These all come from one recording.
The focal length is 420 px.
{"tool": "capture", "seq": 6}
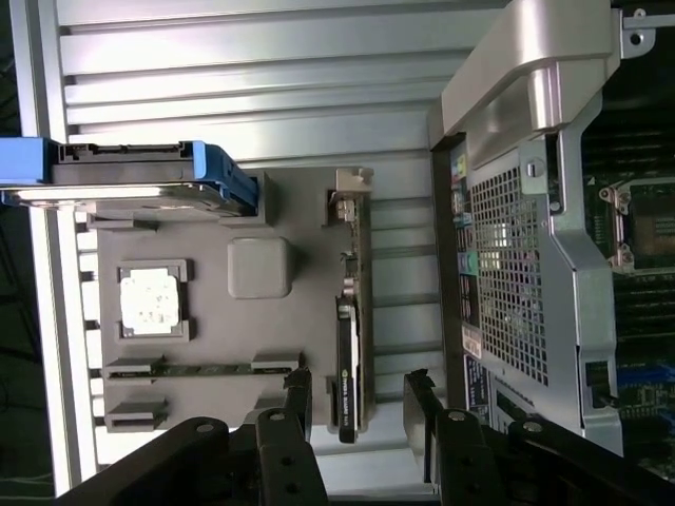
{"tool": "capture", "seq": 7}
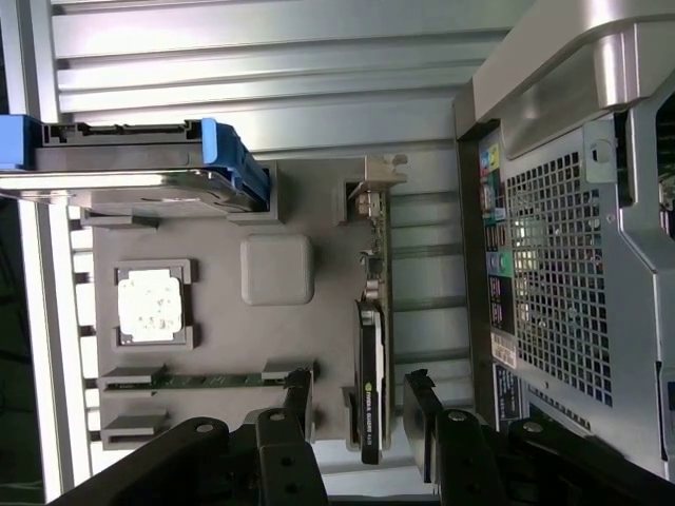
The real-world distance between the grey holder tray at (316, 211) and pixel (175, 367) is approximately 155 mm.
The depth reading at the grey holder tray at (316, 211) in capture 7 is 306 mm.
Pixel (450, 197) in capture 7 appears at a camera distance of 311 mm.
